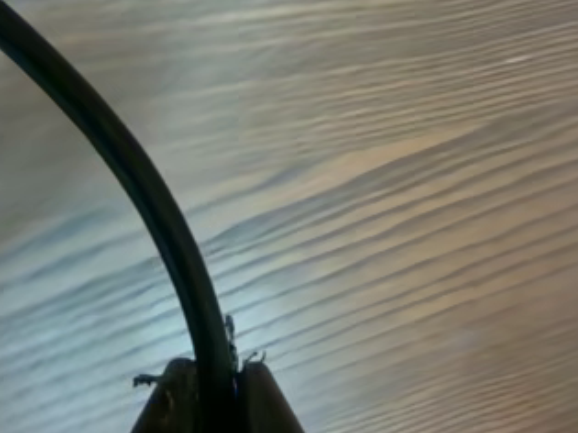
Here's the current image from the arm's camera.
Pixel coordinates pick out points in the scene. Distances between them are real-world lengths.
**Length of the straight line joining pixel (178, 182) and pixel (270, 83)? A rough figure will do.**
2 in.

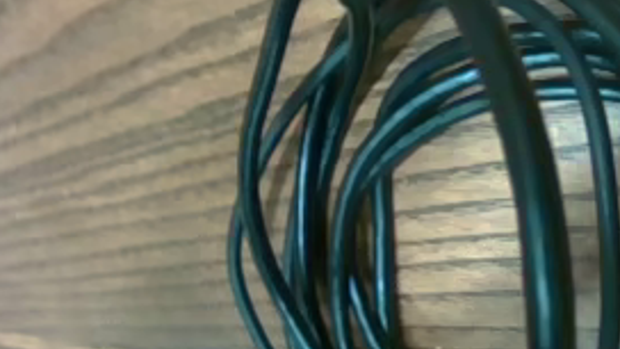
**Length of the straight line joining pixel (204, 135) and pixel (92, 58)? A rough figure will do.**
2 in.

